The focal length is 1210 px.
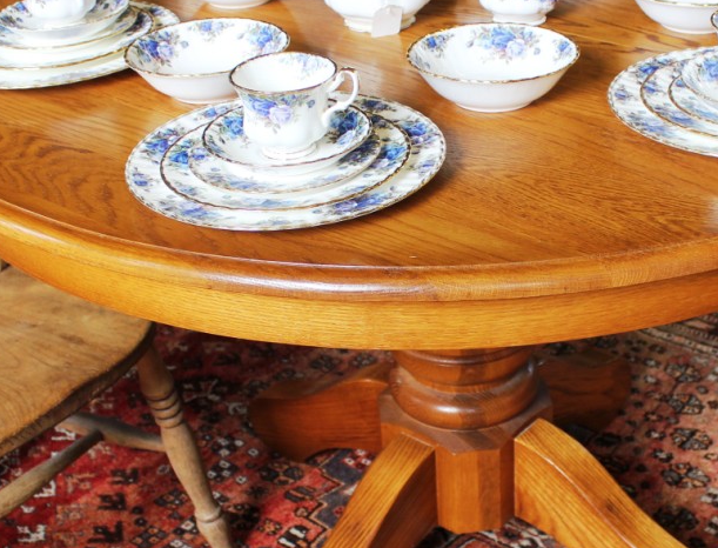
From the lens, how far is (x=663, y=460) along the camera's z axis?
1.89 m

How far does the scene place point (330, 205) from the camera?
110 cm

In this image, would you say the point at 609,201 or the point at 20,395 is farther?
the point at 20,395

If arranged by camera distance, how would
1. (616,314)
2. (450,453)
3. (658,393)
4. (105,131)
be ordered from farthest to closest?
(658,393)
(450,453)
(105,131)
(616,314)

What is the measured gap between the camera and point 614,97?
4.16 ft

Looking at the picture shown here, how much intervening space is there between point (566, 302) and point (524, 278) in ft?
0.19

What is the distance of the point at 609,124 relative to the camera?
1249mm

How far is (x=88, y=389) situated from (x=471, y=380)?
50 cm

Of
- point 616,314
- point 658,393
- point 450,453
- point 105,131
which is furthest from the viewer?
point 658,393

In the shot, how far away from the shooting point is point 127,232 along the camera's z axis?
1093 mm

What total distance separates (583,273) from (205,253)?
0.32 meters

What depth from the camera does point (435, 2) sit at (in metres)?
1.60

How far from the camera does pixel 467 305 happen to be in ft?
3.38

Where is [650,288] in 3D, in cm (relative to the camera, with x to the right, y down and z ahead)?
(26, 1, 105)

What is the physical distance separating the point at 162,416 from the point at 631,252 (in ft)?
2.78

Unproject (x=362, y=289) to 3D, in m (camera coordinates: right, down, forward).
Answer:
(0.00, 0.01, 1.01)

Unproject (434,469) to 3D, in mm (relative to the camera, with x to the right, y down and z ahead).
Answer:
(103, 267, 1655)

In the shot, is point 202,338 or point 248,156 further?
point 202,338

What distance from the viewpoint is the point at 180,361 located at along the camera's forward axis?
2.22 meters

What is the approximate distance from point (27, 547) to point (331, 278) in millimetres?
1020

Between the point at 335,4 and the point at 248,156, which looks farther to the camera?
the point at 335,4

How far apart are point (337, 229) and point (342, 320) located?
3.5 inches

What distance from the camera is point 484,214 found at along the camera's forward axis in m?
1.09
